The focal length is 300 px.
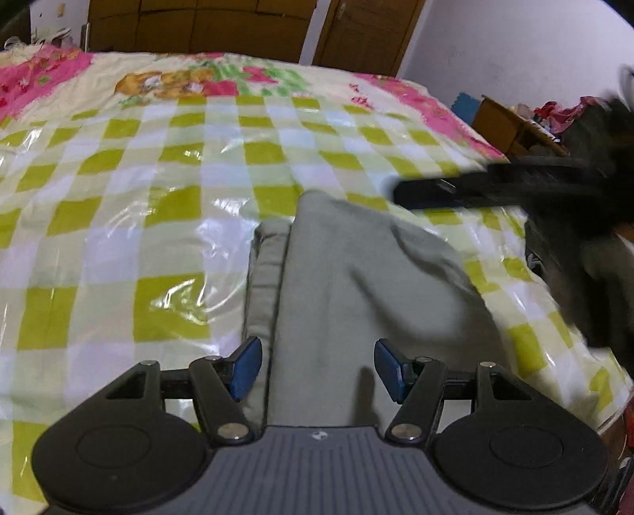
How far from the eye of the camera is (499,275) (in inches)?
12.84

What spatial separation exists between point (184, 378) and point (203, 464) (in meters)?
0.04

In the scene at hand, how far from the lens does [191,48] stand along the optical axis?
146.4 cm

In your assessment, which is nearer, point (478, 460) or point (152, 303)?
point (478, 460)

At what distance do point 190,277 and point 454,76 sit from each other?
2578mm

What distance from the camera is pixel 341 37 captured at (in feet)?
6.62

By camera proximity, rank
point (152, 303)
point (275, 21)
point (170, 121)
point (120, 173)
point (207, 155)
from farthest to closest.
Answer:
point (275, 21) > point (170, 121) > point (207, 155) > point (120, 173) > point (152, 303)

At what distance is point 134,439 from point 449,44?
2890 mm

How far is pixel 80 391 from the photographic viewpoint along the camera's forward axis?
12.6cm

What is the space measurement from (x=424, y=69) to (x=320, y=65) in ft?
3.19

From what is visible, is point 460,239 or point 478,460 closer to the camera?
point 478,460

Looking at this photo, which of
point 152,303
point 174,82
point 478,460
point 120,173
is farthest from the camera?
point 174,82

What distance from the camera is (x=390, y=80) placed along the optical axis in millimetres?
1160

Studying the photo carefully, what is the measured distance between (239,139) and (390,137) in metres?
0.29

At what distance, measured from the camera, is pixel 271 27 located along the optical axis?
59.67 inches

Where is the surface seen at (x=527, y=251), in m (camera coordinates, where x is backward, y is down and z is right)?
(-0.401, -0.033, 0.350)

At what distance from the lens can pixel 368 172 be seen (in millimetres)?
390

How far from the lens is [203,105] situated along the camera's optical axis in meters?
0.43

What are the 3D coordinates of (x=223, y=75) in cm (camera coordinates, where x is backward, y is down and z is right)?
(-57.2, -47.6, -23.0)

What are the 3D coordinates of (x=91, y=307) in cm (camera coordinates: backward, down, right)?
(-16.5, 2.6, -16.4)

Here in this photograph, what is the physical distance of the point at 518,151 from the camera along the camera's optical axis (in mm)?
1108

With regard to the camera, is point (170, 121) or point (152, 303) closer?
point (152, 303)

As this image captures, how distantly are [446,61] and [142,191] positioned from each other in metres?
2.68
